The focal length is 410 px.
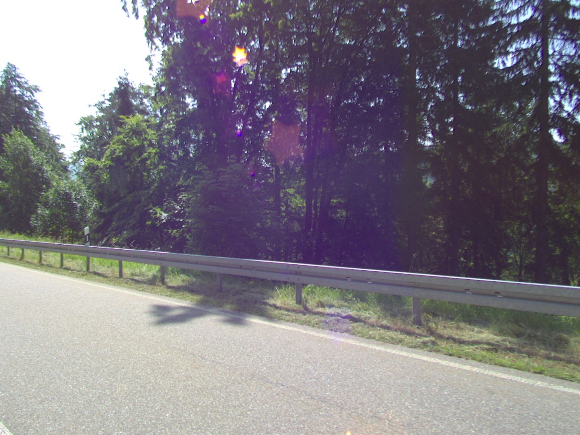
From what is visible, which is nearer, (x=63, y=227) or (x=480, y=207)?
(x=480, y=207)

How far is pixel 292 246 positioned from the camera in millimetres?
24790

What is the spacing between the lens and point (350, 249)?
21.6 meters

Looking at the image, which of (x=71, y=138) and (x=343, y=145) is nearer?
(x=343, y=145)

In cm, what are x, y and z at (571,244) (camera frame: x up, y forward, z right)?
(-123, 2001, 1317)

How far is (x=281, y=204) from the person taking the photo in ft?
76.2

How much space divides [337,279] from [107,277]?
1810 centimetres

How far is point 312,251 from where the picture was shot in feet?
77.3

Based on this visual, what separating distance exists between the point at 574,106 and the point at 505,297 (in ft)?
57.6

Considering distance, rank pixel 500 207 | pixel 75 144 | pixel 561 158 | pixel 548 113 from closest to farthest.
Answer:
pixel 561 158
pixel 548 113
pixel 500 207
pixel 75 144

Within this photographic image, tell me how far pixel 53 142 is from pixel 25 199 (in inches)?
1361

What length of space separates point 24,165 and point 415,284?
38824 mm

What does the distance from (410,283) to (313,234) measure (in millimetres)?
5924

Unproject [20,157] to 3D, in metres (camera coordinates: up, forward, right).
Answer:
(5.90, 39.05, -27.09)

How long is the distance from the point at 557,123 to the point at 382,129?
985 centimetres

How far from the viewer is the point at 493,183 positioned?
20861mm

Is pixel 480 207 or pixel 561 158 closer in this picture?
pixel 561 158

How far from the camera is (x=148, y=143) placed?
26.0 metres

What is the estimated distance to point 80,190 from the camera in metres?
35.3

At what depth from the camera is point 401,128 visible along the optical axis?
749 inches

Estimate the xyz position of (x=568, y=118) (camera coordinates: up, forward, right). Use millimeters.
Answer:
(4747, 20922, 13698)

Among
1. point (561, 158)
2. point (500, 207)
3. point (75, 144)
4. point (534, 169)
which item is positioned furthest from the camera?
point (75, 144)

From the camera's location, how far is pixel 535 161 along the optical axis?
80.1 ft
